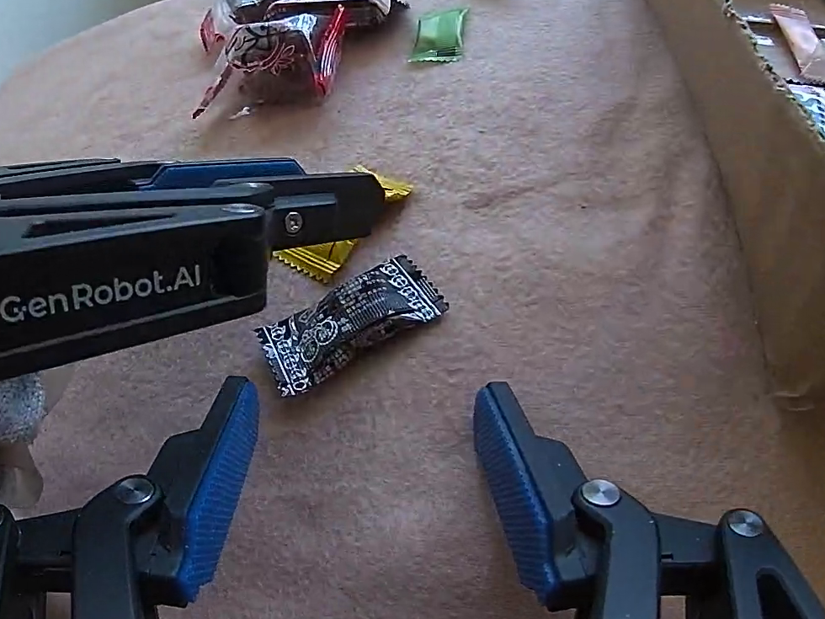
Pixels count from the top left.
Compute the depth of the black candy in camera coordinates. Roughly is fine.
141 mm

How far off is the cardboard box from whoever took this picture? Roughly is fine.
94 mm

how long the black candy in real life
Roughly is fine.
53 mm

